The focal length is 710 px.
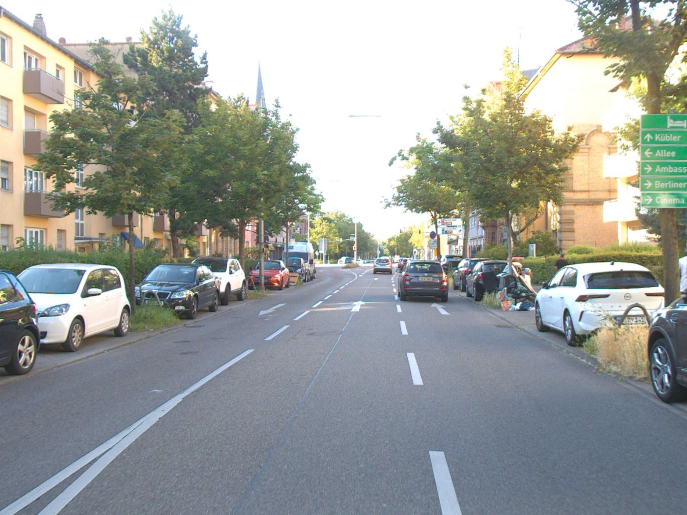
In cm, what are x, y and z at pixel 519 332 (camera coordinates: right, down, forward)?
(394, 158, 1573)

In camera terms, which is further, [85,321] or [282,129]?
[282,129]

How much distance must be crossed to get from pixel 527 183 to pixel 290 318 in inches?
426

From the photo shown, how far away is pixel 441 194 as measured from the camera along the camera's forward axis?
5113 cm

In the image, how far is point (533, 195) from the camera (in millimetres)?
23718

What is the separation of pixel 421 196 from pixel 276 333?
118 ft

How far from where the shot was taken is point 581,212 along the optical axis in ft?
166

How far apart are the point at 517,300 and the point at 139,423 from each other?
1702 cm

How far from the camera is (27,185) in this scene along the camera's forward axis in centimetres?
3454

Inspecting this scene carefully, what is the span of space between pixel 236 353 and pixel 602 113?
44.8 meters

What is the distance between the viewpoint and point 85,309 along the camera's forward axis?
13086 mm

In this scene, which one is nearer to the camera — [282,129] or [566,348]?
[566,348]

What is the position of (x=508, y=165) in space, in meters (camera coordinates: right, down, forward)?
(5.32, -2.81, 22.64)

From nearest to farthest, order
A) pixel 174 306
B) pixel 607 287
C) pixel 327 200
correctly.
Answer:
pixel 607 287 → pixel 174 306 → pixel 327 200

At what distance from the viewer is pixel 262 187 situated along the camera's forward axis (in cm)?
2729

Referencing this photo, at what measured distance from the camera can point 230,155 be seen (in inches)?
1102

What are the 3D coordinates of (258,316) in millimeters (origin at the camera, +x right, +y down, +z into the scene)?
(-2446, 1612, 20366)

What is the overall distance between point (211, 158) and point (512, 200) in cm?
1417

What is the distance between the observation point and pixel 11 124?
109 feet

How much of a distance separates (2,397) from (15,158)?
2759 cm

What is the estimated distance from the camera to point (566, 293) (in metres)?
13.2

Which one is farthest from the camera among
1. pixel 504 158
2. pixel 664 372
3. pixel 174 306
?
pixel 504 158

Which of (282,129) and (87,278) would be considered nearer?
(87,278)
